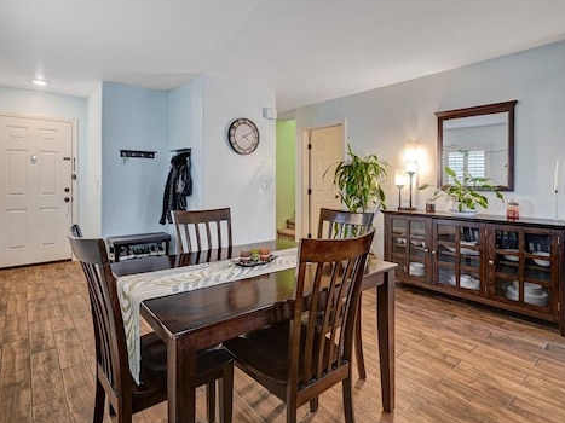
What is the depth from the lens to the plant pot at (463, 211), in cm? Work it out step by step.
Edge pixels: (450, 206), (476, 214)
True size across the line of sight ~ 25.8 cm
Size in pixels = sqrt((476 - 450)**2 + (214 - 206)**2) = 27 px
Focal length ~ 330 px
Depth = focal length * true size / size in pixels = 330 * 25.8 / 27 = 315.3 cm
